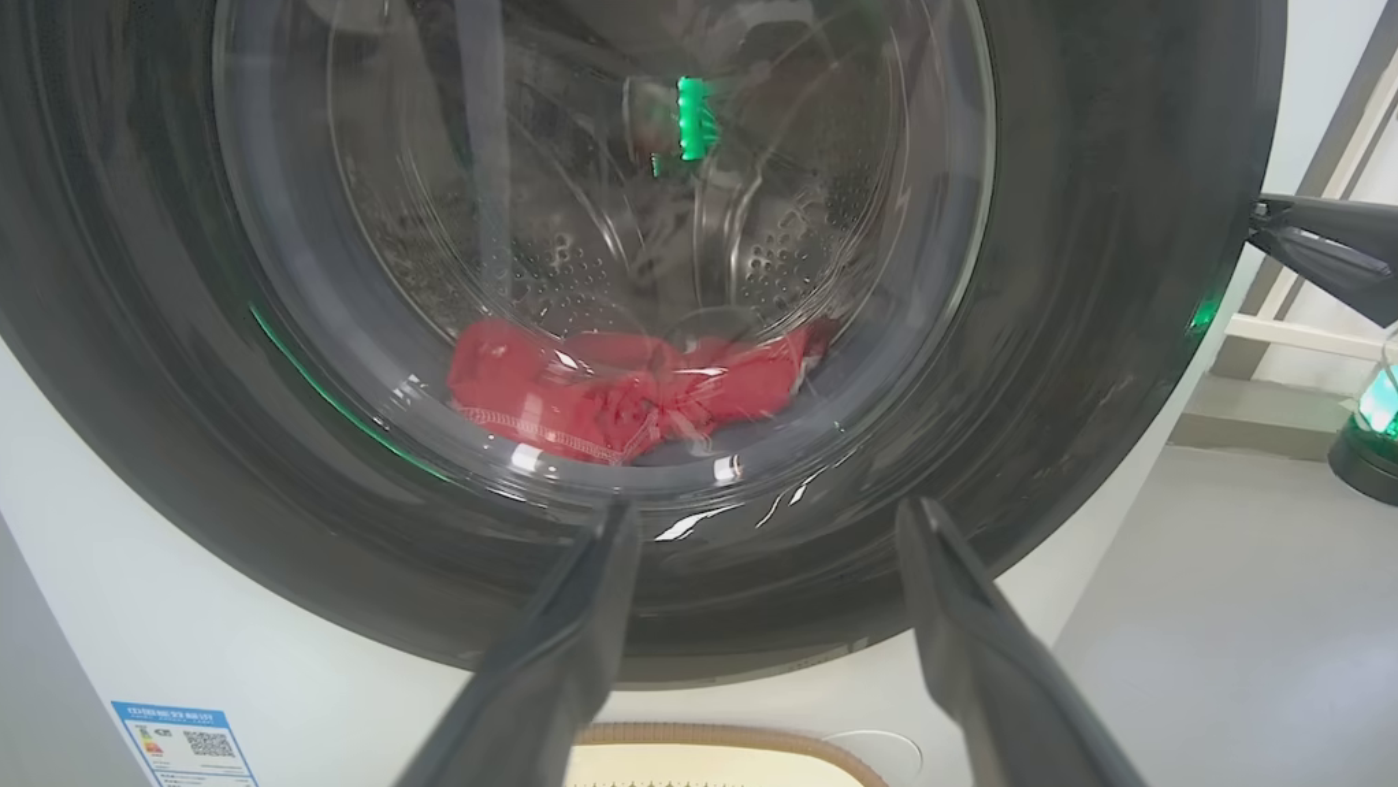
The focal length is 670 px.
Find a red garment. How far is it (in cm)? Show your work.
Position in the image: (587, 396)
Opposite edges: (450, 389), (790, 396)
Size in the image = sqrt((790 - 450)**2 + (396 - 389)**2) = 340 px
Physical size ~ 18.0 cm
Distance = focal length * physical size / size in the image = 670 * 18.0 / 340 = 35.5 cm
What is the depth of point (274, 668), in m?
0.380
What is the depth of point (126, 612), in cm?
34.8
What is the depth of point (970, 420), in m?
0.309
